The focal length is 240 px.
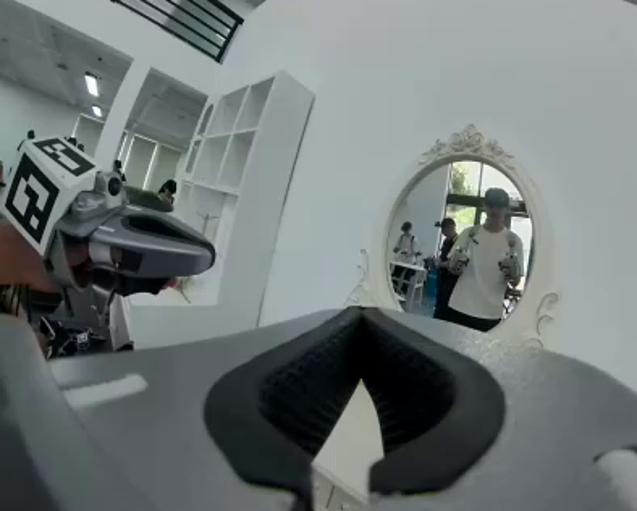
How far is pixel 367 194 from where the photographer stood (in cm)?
87.2

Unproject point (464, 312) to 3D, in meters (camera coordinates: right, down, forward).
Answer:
(0.434, 0.194, 0.675)

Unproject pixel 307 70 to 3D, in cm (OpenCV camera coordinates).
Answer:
(-10.3, -109.5, 120.6)

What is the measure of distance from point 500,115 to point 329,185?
714 millimetres

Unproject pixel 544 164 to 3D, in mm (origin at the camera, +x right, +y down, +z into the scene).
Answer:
(602, -215, 452)

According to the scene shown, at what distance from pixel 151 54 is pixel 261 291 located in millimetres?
3140

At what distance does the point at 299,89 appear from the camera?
3.545ft

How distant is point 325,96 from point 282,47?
94.3cm

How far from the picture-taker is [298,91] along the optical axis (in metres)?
1.081

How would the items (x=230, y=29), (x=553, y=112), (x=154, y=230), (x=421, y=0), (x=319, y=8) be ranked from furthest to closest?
(x=230, y=29) → (x=319, y=8) → (x=421, y=0) → (x=553, y=112) → (x=154, y=230)

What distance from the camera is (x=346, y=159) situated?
3.125 feet

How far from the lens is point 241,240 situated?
1133 millimetres

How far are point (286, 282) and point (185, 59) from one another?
10.438ft

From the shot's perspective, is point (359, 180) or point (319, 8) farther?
point (319, 8)

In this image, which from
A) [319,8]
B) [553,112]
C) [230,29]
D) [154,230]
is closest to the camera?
[154,230]

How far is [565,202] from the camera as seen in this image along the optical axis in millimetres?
427

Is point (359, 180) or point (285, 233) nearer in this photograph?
point (359, 180)

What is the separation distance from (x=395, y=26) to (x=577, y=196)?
1069mm

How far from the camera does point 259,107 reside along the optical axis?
113.8 centimetres

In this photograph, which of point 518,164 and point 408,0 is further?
point 408,0

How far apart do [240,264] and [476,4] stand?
1561 millimetres

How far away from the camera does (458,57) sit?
59.1cm

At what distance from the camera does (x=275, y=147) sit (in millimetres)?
1102
